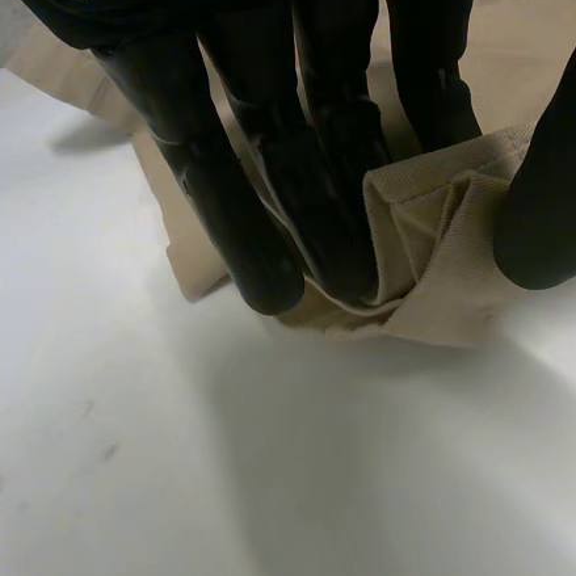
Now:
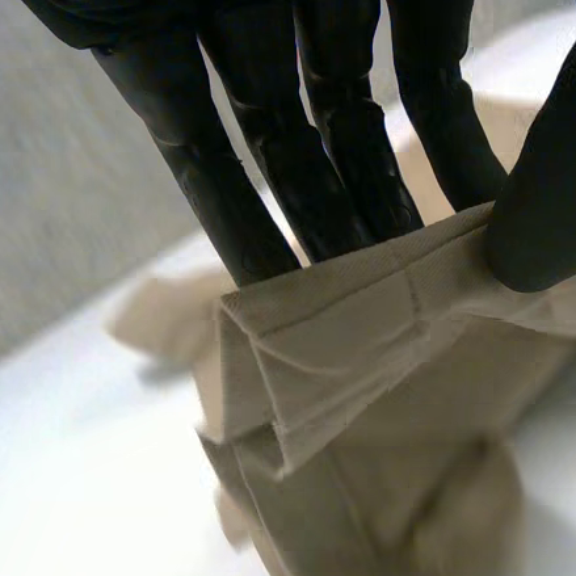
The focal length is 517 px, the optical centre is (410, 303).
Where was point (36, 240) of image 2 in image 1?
out of view
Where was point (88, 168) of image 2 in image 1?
out of view
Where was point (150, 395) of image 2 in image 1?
[72, 162]
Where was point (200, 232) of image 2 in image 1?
hidden
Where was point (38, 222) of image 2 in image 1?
out of view
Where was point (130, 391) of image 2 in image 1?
[46, 159]
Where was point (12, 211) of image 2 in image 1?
out of view
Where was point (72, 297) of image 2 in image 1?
out of view
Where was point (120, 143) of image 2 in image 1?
out of view
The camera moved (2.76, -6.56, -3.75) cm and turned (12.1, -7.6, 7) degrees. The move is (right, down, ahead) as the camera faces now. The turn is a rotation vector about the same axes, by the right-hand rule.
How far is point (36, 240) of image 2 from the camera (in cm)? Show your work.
Match in image 1: out of view, so can't triangulate
Estimated depth ≈ 61.9 cm
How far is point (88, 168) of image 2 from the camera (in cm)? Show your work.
Match in image 1: out of view, so can't triangulate
Estimated depth ≈ 63.1 cm
